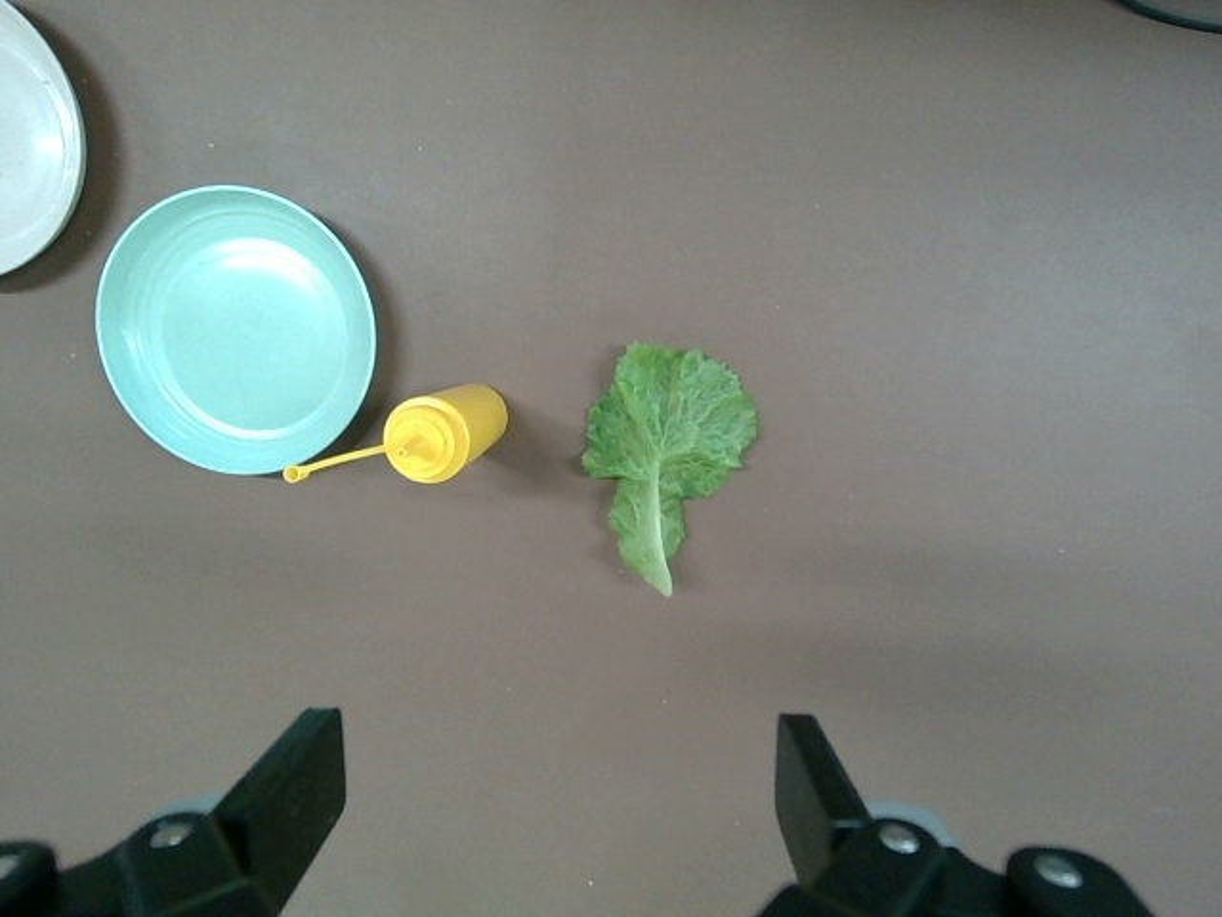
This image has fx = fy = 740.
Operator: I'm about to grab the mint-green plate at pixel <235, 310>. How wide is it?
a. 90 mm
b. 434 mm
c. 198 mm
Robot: c
